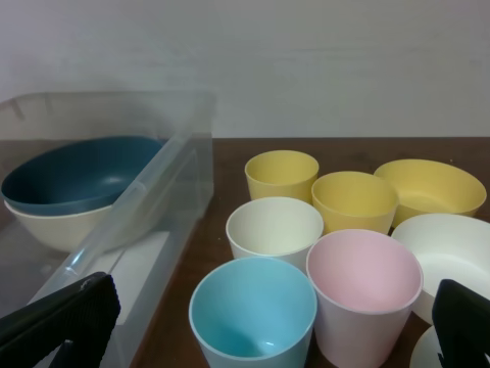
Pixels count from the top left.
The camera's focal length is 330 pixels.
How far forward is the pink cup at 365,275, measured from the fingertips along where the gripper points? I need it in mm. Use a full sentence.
The fingertips would draw level with the pink cup at 365,275 after a forward move of 135 mm.

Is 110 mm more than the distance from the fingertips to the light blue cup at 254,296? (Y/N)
N

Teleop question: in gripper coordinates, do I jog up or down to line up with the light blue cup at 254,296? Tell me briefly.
Move the gripper down.

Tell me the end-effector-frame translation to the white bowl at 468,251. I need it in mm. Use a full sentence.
Move the gripper 192 mm to the right, 124 mm down and 195 mm forward.

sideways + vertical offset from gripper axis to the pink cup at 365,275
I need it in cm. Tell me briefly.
Go 7.4 cm to the right and 10.3 cm down.

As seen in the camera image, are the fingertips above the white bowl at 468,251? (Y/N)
N.

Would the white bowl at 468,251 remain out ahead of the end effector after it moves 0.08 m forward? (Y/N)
Y

